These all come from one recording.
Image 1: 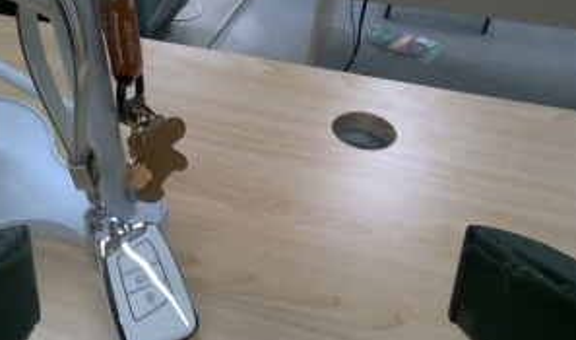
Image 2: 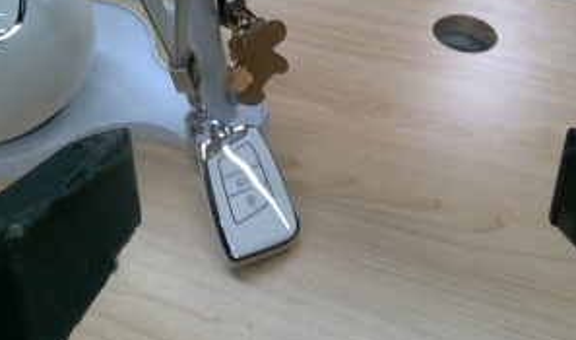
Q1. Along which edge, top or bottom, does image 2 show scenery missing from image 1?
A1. bottom

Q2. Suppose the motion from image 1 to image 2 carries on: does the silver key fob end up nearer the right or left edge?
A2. right

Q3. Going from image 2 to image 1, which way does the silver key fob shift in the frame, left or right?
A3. left

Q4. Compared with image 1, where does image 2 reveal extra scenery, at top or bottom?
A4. bottom

